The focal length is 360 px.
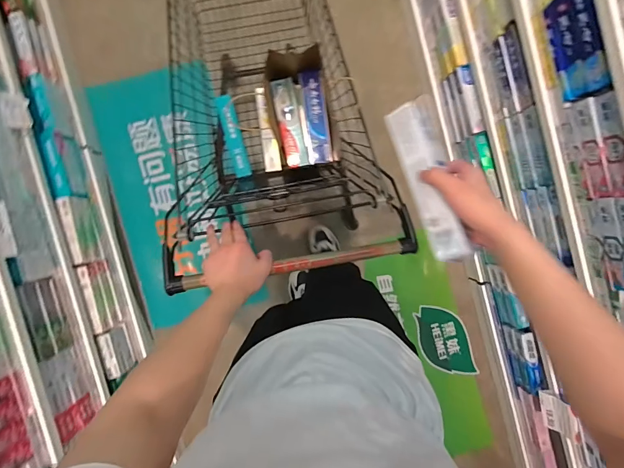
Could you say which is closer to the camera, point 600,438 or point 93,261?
point 600,438

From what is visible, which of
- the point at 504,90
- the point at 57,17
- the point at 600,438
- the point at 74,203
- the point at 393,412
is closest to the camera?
the point at 600,438

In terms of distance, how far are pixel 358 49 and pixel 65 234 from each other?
1.35 meters

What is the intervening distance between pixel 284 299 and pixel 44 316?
803 mm

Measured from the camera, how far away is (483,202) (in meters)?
0.44

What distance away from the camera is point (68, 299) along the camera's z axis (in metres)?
1.13

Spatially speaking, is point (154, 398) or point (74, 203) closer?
point (154, 398)

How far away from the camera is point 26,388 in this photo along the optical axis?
2.971 feet

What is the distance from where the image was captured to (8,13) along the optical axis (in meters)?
1.22

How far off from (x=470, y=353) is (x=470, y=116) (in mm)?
979

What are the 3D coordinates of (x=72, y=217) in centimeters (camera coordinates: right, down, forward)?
(-80.1, -5.4, 121.4)

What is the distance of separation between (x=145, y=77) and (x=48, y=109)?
0.38 metres

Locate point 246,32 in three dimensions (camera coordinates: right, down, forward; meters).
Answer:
(-0.193, -0.596, 1.079)

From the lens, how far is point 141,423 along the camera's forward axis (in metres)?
0.38

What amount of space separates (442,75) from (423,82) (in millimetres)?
230

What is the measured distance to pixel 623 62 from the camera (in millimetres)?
720

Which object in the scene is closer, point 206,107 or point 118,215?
point 206,107

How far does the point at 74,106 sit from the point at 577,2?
1568 mm

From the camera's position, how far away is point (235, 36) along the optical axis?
107.6cm

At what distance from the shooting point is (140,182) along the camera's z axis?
5.055 feet

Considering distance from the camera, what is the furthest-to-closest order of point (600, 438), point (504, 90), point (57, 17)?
1. point (57, 17)
2. point (504, 90)
3. point (600, 438)

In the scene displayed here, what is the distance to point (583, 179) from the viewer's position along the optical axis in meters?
0.89

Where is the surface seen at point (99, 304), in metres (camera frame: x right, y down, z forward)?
(-0.726, 0.242, 1.239)
